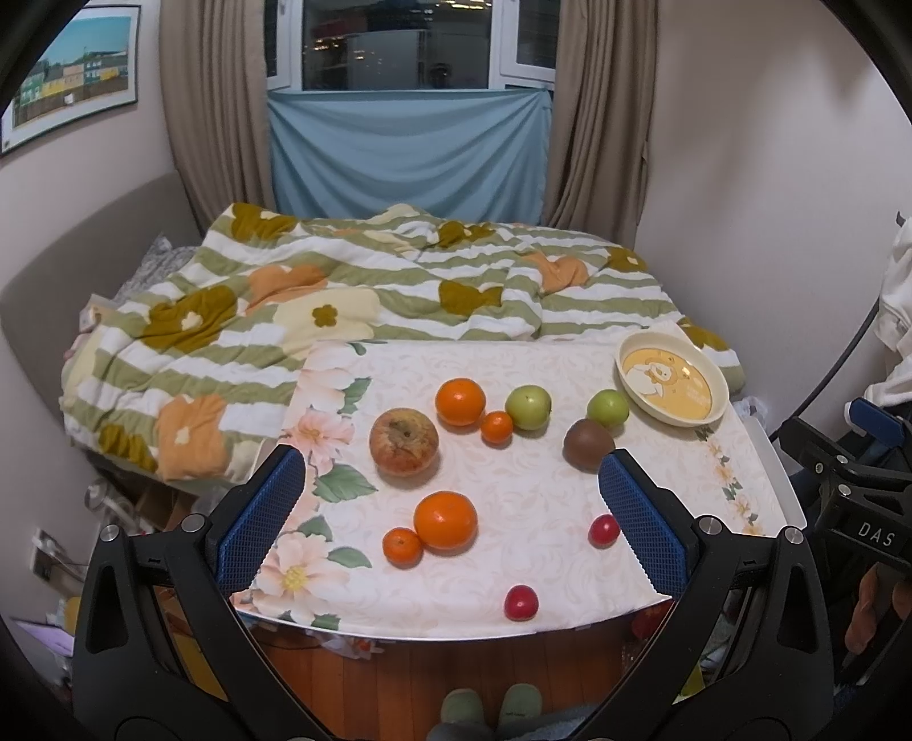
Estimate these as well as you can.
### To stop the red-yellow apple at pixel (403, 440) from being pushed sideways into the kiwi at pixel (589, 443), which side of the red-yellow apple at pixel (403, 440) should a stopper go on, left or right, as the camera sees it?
Right.

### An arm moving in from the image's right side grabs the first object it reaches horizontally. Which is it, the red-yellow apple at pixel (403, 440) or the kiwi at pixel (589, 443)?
The kiwi.

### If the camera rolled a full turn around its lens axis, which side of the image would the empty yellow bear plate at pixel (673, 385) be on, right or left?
Right.

